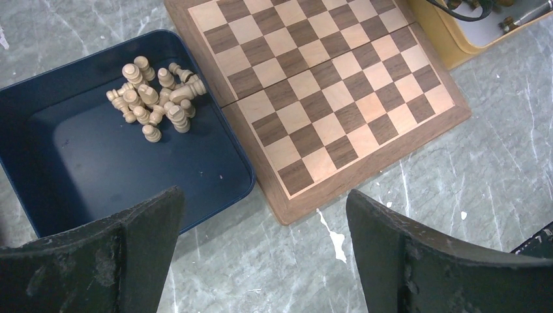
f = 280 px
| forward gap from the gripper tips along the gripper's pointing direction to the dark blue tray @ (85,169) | 93 mm. |
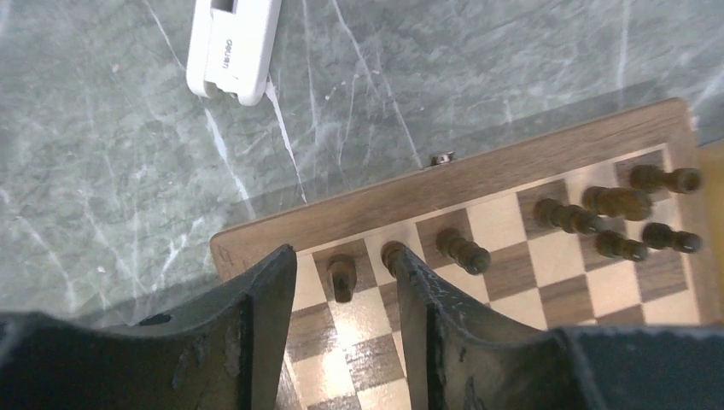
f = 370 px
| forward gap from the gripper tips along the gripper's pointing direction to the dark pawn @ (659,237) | 41 mm. |
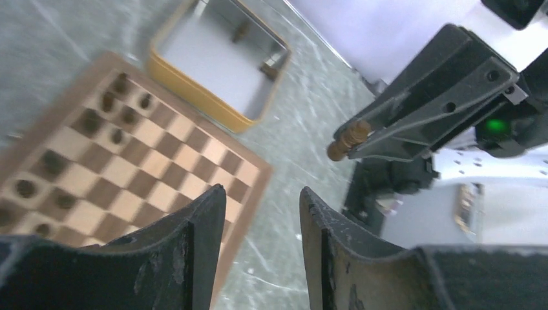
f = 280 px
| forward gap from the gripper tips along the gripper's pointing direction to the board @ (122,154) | 135 mm. |
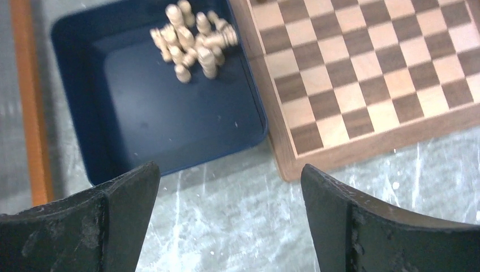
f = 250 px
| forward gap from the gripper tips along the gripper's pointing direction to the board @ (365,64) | 162 mm. |
